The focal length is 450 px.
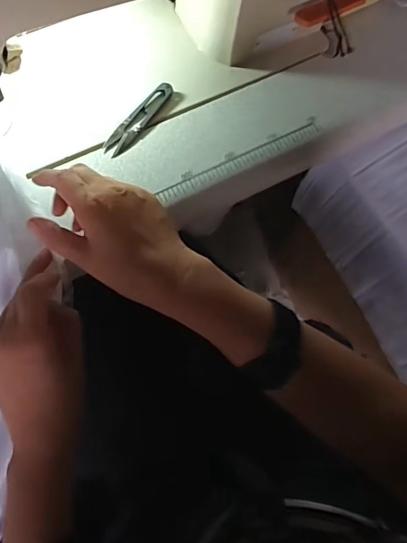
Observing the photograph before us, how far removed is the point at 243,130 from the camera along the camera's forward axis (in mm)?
479

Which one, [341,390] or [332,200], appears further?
[332,200]

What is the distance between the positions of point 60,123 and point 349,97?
1.074 ft

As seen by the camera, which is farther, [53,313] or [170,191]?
[170,191]

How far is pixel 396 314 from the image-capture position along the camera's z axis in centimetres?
77.3

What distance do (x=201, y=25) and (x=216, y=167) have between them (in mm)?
167

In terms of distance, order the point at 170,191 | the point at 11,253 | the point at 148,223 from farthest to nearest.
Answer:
the point at 170,191 → the point at 11,253 → the point at 148,223

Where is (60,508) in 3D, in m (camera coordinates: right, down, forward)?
(-0.107, 0.164, 0.372)

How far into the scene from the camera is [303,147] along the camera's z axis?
0.48 meters

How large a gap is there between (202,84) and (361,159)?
316 millimetres

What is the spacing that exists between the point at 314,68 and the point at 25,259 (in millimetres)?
382

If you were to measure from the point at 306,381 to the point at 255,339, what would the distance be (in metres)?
0.05

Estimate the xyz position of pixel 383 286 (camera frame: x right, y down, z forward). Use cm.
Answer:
(27.1, 0.8, 76.1)

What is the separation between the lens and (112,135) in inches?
18.11

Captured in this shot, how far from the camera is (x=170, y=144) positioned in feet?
1.53

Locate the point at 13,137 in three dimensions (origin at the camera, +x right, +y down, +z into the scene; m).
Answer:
(-0.201, -0.142, 0.443)

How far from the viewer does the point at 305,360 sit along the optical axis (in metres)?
0.37

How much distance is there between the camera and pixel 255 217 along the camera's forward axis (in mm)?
1260

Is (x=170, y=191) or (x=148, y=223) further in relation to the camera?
(x=170, y=191)

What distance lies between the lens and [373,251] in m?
0.74

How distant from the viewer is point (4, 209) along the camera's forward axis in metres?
0.40

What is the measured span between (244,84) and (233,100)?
26mm

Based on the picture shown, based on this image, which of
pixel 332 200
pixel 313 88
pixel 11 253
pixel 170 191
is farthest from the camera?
pixel 332 200
